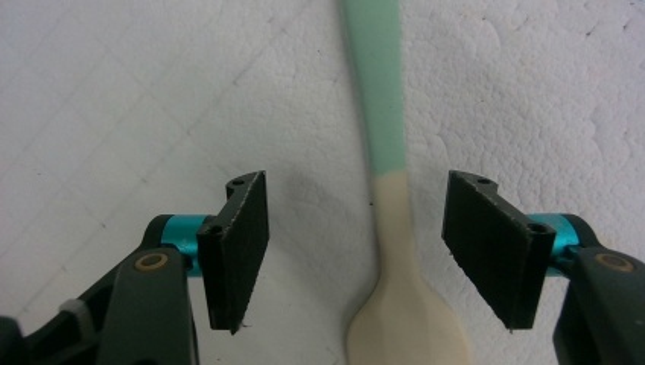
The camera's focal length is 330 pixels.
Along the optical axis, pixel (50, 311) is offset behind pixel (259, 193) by 1.4 inches.
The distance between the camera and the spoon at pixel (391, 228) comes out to 4.4 inches.
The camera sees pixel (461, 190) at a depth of 3.3 inches.
